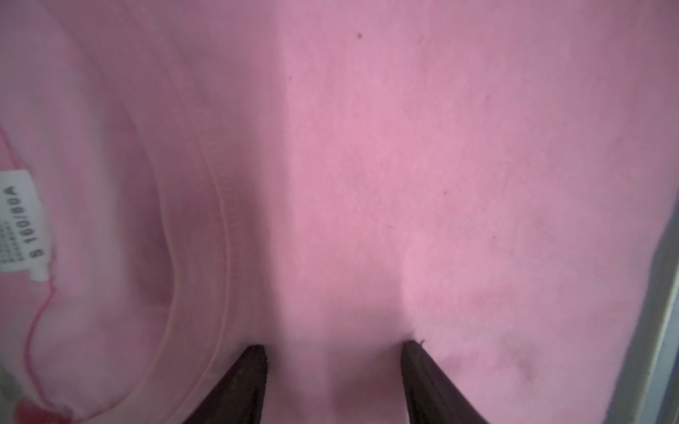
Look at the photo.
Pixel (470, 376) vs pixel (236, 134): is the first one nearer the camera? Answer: No.
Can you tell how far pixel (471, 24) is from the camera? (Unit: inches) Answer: 3
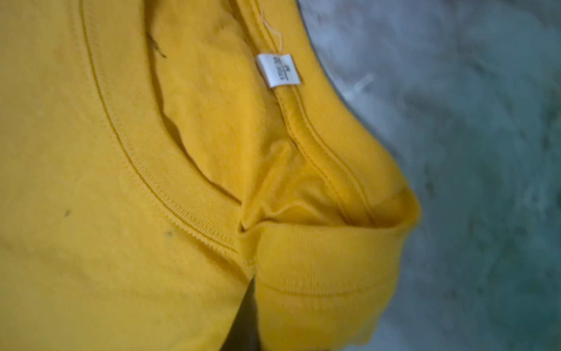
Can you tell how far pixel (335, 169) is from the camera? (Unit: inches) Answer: 4
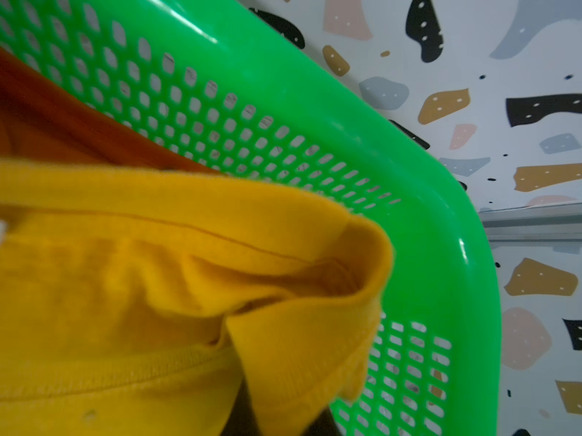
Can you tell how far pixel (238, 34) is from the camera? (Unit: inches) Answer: 3
